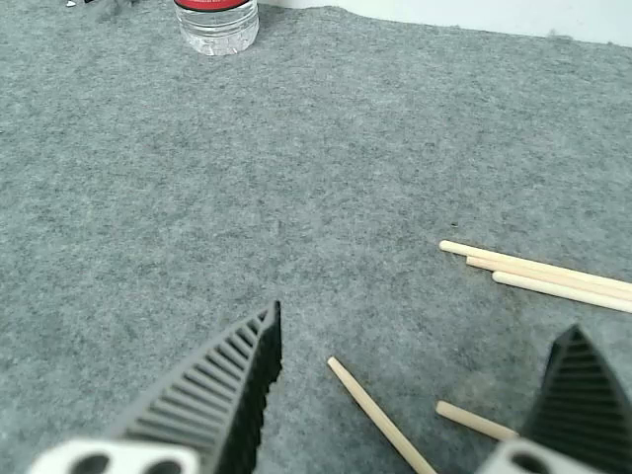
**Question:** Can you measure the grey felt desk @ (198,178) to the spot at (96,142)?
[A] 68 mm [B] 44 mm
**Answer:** [A]

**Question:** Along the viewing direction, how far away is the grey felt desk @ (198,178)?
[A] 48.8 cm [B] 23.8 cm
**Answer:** [B]

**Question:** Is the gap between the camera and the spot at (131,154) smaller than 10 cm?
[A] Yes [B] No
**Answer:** [B]

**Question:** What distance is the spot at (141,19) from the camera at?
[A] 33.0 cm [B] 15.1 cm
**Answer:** [A]

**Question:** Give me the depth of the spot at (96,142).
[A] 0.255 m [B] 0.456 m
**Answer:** [A]

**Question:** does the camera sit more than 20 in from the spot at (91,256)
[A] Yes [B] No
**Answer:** [B]

